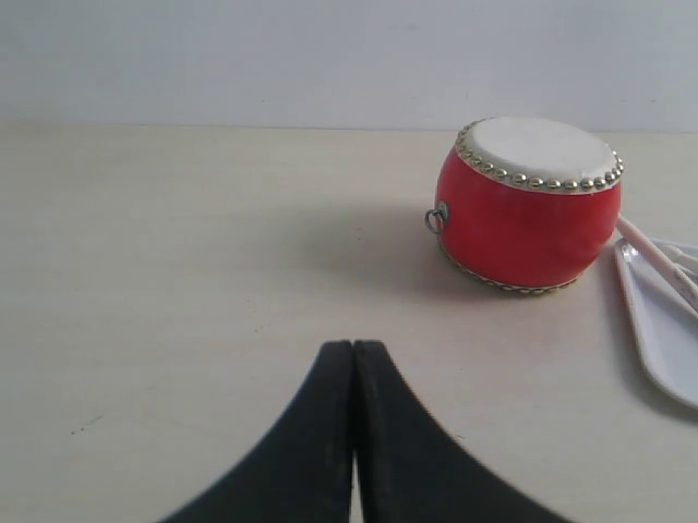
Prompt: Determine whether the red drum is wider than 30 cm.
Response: nope

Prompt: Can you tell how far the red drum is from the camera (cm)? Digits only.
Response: 37.8

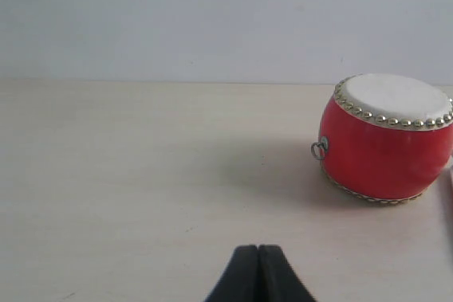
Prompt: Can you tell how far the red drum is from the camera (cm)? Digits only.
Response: 37.7

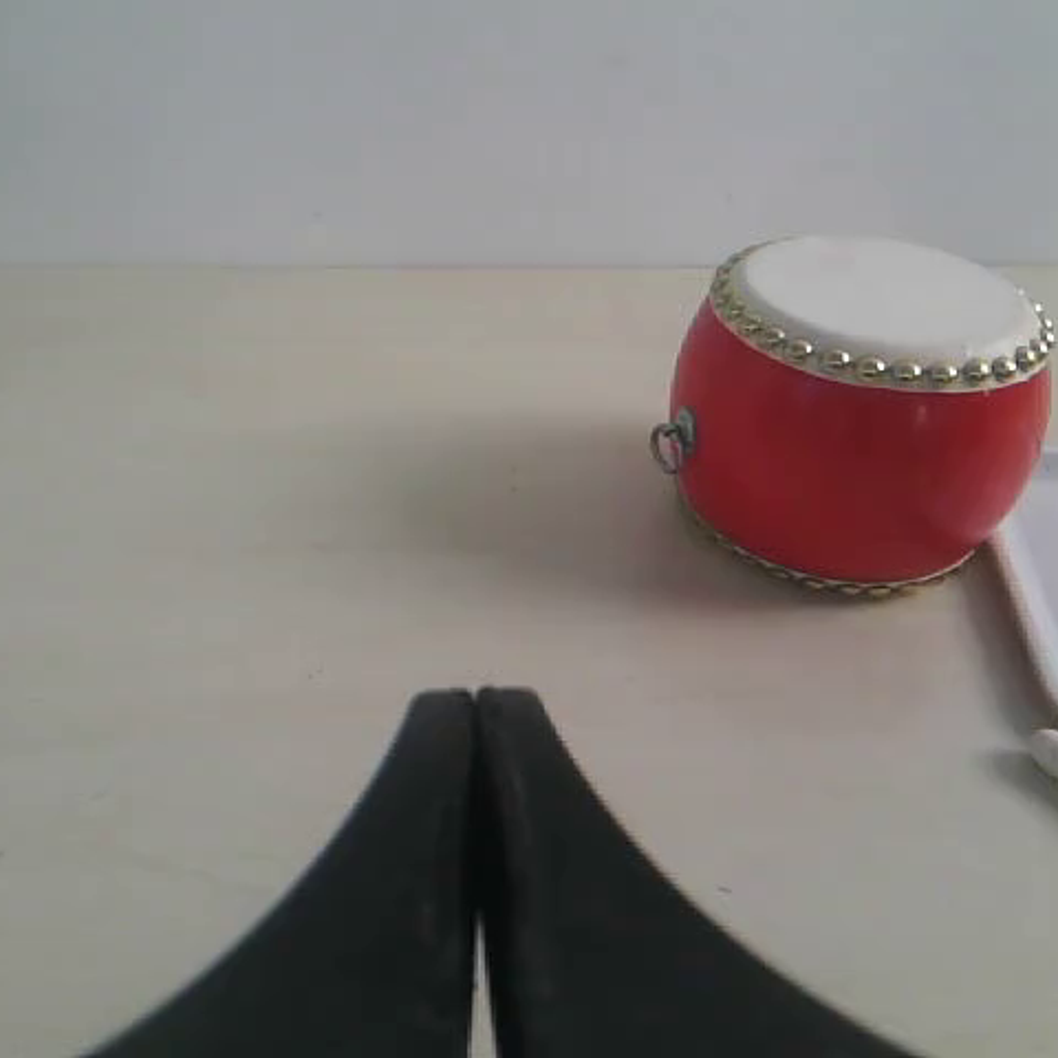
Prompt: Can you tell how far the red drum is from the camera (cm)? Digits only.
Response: 37.6

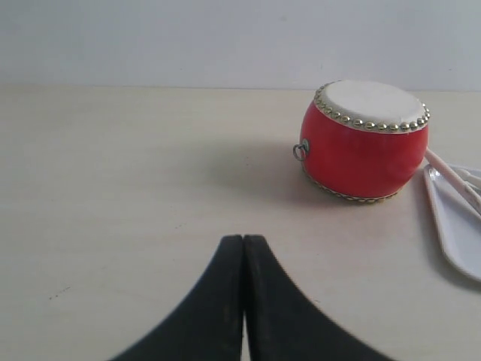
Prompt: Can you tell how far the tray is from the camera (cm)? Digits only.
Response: 40.6

